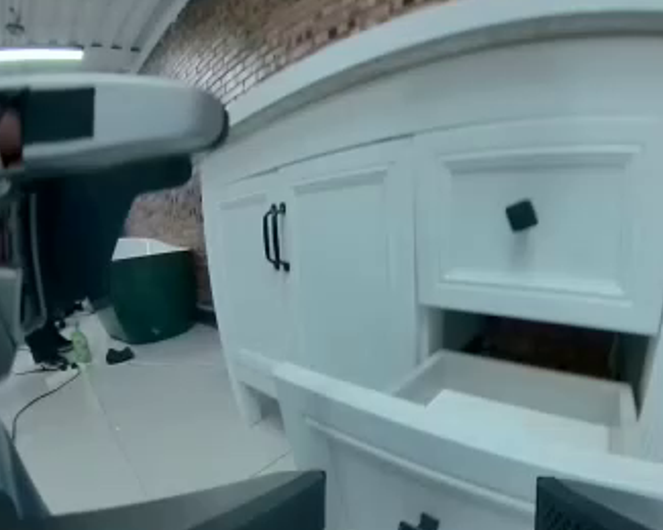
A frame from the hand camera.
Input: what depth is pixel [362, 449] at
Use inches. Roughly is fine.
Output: 7 inches
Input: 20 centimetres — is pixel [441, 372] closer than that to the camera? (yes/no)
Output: No
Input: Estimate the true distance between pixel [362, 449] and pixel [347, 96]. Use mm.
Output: 452 millimetres
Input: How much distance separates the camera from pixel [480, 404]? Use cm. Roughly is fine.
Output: 32 centimetres
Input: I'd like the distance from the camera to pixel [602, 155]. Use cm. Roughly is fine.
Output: 22 centimetres
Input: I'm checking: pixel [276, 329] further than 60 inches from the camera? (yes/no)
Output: No
